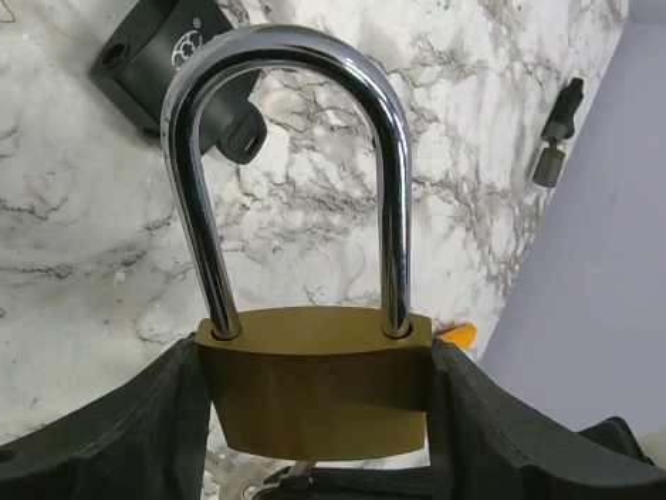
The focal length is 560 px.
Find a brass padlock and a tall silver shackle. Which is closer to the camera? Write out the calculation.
Brass padlock: at (310, 382), depth ≈ 12.7 cm
Tall silver shackle: at (247, 49), depth ≈ 9.4 cm
Compare the depths: 9.4 < 12.7
Closer: tall silver shackle
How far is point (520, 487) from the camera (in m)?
0.063
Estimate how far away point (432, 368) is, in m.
0.125
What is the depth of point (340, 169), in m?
0.354
